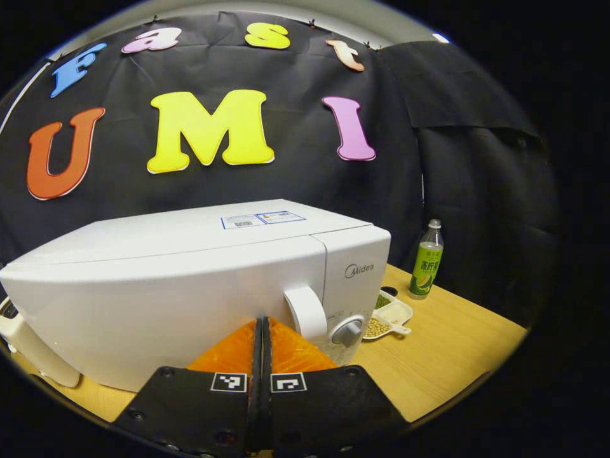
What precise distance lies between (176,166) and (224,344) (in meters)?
0.45

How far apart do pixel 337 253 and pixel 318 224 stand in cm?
5.0

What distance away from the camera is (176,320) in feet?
0.32

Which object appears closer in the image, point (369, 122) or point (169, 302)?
point (169, 302)

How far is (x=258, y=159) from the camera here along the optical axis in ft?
1.57

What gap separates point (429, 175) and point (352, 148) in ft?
1.26

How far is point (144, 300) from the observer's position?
8.7 centimetres

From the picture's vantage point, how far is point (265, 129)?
1.557 ft

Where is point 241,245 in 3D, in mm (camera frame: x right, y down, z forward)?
(-41, 13, 127)

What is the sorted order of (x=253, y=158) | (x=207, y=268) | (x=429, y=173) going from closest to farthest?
1. (x=207, y=268)
2. (x=253, y=158)
3. (x=429, y=173)

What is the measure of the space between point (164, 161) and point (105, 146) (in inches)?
7.06

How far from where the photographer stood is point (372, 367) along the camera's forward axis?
228 millimetres

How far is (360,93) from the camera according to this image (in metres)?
0.59

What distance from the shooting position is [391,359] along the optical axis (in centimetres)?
24.3

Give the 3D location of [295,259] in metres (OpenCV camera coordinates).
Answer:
(-0.005, 0.021, 0.125)

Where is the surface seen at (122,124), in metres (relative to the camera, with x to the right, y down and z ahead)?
(-0.425, -0.303, 0.277)

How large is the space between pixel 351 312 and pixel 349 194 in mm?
512

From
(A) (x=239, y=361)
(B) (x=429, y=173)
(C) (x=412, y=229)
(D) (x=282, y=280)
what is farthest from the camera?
(C) (x=412, y=229)

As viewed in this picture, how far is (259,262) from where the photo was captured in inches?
4.52

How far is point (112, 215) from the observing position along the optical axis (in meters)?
0.30

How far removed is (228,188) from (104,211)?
319 mm

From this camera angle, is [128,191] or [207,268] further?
[128,191]

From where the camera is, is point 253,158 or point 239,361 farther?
point 253,158
